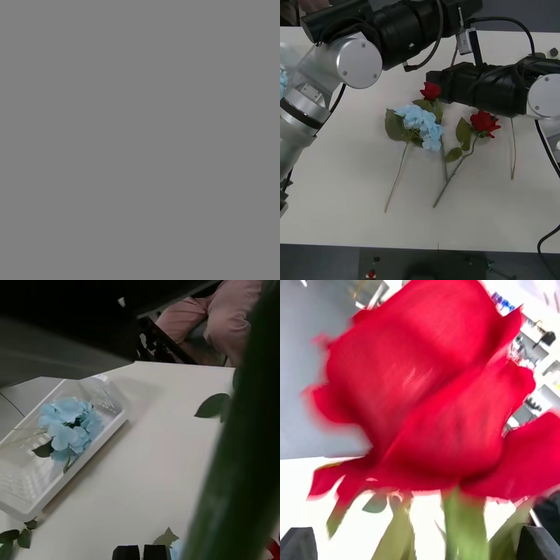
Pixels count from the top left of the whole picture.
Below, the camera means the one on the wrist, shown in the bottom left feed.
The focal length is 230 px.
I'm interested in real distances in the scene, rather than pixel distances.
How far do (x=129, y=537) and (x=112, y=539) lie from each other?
0.04 m

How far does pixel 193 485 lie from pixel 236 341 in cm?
83.2

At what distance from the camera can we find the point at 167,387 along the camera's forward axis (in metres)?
0.58

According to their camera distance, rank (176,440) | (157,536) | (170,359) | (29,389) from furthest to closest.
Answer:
(29,389) > (170,359) > (176,440) > (157,536)

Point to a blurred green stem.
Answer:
(232, 496)

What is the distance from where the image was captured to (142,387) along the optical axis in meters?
0.66

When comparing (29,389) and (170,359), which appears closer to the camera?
(170,359)

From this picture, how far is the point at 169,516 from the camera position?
34.5 cm

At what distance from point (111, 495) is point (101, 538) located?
8.3 centimetres

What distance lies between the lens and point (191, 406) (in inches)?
19.26

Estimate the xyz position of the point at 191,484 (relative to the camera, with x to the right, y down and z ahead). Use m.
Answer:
(0.083, 0.104, 0.363)

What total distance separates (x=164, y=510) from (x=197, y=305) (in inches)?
47.93

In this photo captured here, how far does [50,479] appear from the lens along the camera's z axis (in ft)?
1.91

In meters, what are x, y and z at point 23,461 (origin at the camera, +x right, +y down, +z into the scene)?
(-0.358, 0.126, 0.687)

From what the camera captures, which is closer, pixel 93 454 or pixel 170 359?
pixel 93 454

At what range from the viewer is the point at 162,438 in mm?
473

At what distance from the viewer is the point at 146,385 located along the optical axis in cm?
64.8

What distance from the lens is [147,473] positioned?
0.43m
